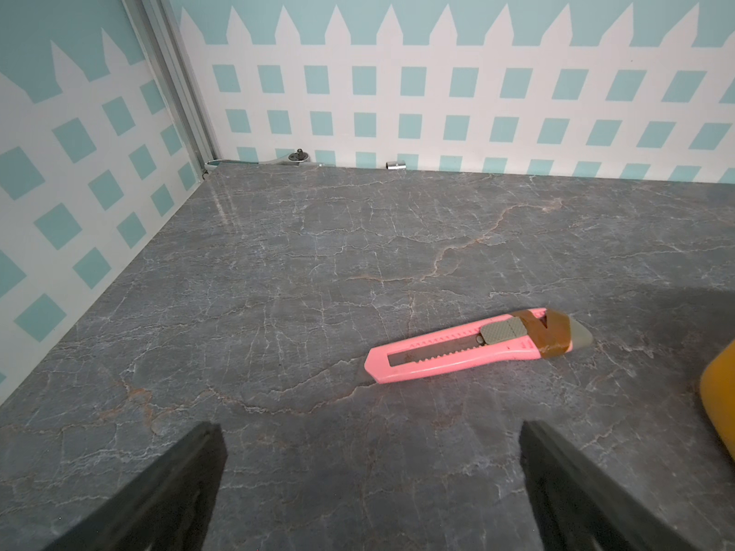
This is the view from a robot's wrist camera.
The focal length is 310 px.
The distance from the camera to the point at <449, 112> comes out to 40 cm.
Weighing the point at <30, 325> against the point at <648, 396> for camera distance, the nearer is the point at <648, 396>.
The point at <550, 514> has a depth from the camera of 8 cm.
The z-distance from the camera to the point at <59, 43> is 27 cm.
